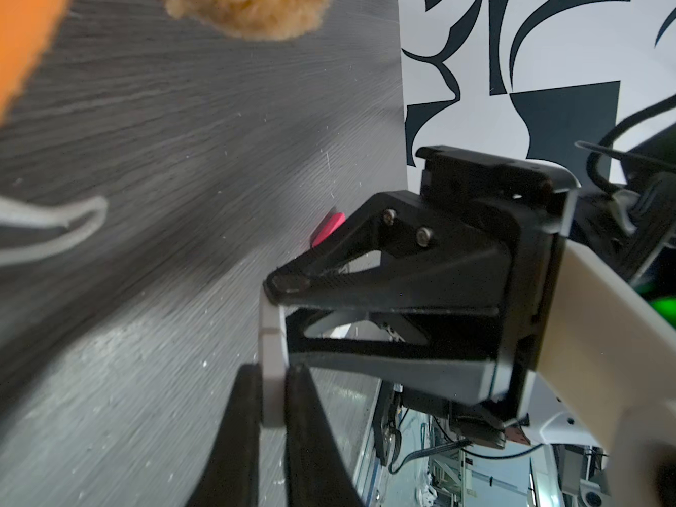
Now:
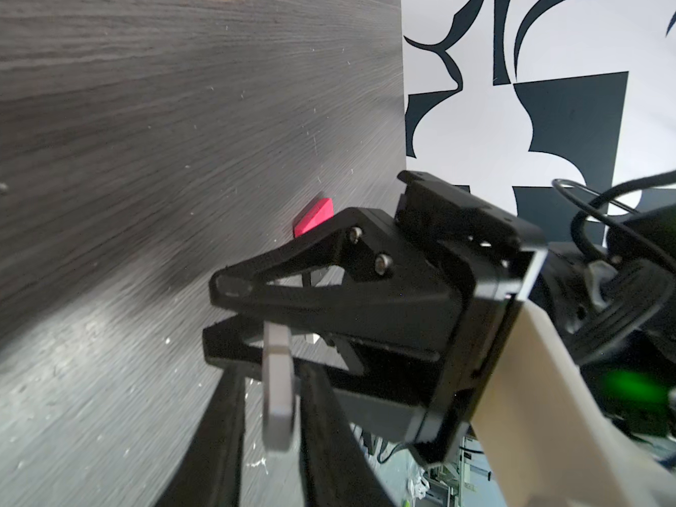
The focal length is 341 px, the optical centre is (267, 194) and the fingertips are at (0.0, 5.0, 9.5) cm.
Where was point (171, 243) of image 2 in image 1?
[206, 267]
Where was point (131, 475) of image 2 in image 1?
[174, 499]
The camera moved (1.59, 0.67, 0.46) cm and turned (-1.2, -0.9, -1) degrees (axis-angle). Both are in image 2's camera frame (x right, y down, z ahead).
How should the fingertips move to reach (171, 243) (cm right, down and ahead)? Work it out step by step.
Same point in image 1: (206, 267)
Lens distortion: small
With the camera's turn undone = (206, 267) rotated by (1.2, 0.9, 1) degrees = (211, 258)
Parallax in x = 211 - 171 = 40 px
Pixels from centre = 211 - 267 = -56 px
Depth = (focal length * move right - pixels from centre * move ahead) / parallax = (341 * 1.59 - (-56) * 0.46) / 40 = (542.19 - (-25.76)) / 40 = 567.95 / 40 = 14.2 cm
Right of the camera = (x - centre x) * depth / focal length = (171 - 267) * 14.2 / 341 = -4.0 cm
Down from the camera = (y - centre y) * depth / focal length = (243 - 194) * 14.2 / 341 = 2.0 cm
Offset = (right, down, depth) - fingertips = (-4.0, 2.0, 14.2) - (0.0, 5.0, 9.5) = (-4.0, -3.0, 4.7) cm
Between the fingers? no
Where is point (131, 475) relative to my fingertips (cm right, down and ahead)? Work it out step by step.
Same point in image 1: (174, 499)
Lens distortion: small
With the camera's turn undone = (174, 499) rotated by (1.2, 0.9, 1) degrees = (176, 484)
Parallax in x = 176 - 131 = 45 px
Pixels from centre = 176 - 267 = -91 px
Depth = (focal length * move right - pixels from centre * move ahead) / parallax = (341 * 1.59 - (-91) * 0.46) / 45 = (542.19 - (-41.86)) / 45 = 584.05 / 45 = 13.0 cm
Right of the camera: about -5.2 cm
Down from the camera: about 10.1 cm
Offset = (right, down, depth) - fingertips = (-5.2, 10.1, 13.0) - (0.0, 5.0, 9.5) = (-5.2, 5.1, 3.5) cm
Between the fingers? no
